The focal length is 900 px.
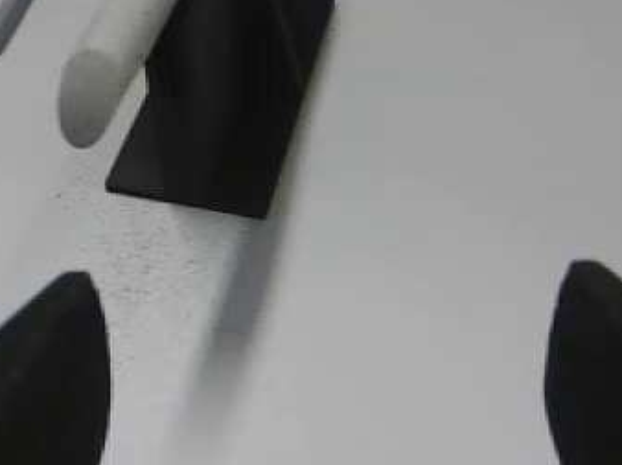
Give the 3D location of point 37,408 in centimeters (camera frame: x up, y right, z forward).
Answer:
(-1.8, -2.8, 9.8)

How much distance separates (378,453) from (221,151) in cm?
15.7

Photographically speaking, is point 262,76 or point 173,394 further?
point 262,76

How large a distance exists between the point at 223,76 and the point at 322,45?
100 millimetres

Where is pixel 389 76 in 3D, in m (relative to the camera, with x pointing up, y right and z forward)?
(0.083, 0.041, 0.471)

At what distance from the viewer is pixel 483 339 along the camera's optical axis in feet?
1.271

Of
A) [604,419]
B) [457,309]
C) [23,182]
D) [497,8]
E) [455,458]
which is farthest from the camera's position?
[497,8]

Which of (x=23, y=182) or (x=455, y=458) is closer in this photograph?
(x=455, y=458)

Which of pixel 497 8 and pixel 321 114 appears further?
pixel 497 8

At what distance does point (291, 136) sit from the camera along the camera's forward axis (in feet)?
1.462

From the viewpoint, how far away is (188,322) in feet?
1.282

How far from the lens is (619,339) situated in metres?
0.098

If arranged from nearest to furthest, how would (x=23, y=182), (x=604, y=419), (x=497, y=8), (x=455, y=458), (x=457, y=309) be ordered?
(x=604, y=419)
(x=455, y=458)
(x=457, y=309)
(x=23, y=182)
(x=497, y=8)

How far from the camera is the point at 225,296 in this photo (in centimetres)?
39.8

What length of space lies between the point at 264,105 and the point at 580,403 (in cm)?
35.6

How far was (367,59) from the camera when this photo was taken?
47.8 cm

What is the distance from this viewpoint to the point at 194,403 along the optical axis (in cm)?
37.1

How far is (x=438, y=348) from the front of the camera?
385 mm

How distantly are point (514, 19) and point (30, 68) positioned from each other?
0.264 m

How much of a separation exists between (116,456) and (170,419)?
0.024m

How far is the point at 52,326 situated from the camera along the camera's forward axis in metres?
0.103

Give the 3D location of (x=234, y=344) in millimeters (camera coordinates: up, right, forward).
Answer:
(-47, -32, 385)

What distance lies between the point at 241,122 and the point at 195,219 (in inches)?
2.28
